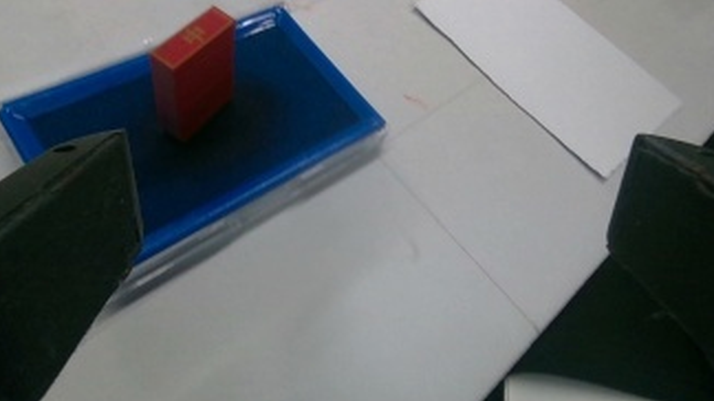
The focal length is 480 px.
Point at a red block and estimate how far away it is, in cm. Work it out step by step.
Location: (195, 60)
Edges: (156, 108), (235, 34)
Span in pixels = √((235 - 156)² + (108 - 34)²) = 108 px
Actual span ≈ 4.0 cm
Depth = focal length × actual span / span in pixels = 480 × 4.0 / 108 = 17.8 cm
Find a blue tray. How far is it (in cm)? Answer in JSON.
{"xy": [298, 117], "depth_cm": 20.8}
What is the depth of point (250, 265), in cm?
18.7
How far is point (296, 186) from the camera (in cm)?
19.9
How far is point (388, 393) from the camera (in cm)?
17.5
